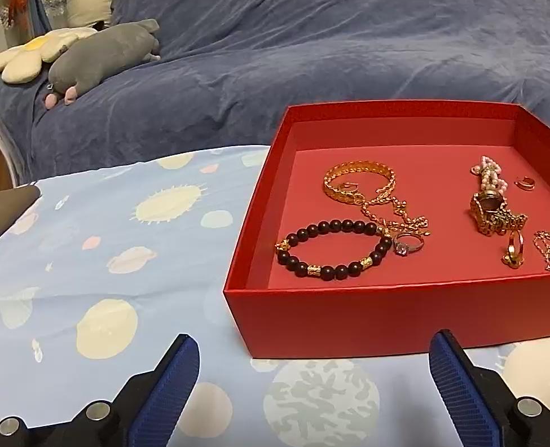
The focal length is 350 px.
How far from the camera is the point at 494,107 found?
0.942 feet

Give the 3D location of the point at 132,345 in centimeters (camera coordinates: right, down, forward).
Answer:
(-8.4, 6.8, 18.2)

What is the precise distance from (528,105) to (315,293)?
803 mm

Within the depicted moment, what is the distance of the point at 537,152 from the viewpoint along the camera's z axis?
0.830 feet

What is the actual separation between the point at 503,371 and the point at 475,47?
978 millimetres

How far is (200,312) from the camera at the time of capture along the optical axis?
0.20 m

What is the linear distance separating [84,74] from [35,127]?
23.5cm

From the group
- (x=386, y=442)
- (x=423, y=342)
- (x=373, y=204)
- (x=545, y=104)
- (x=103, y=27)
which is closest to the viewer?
(x=386, y=442)

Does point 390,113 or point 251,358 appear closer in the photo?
point 251,358

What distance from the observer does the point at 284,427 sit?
0.13 metres

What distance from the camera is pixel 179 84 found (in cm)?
80.5

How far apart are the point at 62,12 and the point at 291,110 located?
1879 millimetres

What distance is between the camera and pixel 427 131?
31.7cm

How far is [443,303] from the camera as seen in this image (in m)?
0.13

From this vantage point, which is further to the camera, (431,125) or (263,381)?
(431,125)

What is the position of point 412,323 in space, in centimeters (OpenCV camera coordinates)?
(5.7, 4.2, 13.5)

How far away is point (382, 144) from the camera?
0.33m

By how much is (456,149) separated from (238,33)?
100.4 cm

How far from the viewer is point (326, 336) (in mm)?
146

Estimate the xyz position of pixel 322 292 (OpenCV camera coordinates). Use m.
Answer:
(0.018, 0.026, 0.129)

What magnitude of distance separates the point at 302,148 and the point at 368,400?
264 mm

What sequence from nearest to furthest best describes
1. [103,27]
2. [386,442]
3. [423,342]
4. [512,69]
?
[386,442] < [423,342] < [512,69] < [103,27]
